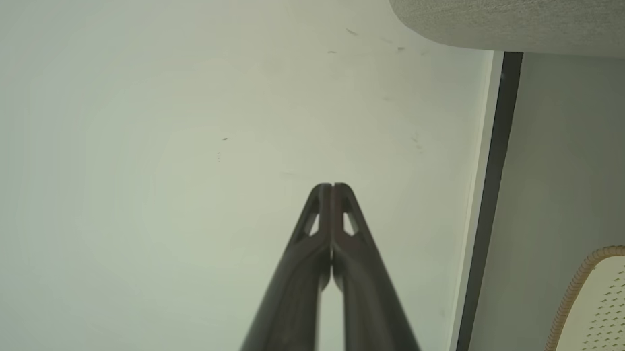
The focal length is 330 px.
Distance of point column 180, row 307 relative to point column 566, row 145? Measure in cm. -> 90.1
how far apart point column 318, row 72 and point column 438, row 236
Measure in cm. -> 47.8
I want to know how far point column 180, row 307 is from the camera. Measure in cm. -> 80.9
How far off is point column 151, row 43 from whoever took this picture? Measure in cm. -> 58.1
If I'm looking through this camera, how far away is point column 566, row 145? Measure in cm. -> 51.8
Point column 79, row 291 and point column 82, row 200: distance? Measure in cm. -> 24.7
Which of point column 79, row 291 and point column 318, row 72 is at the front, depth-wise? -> point column 318, row 72
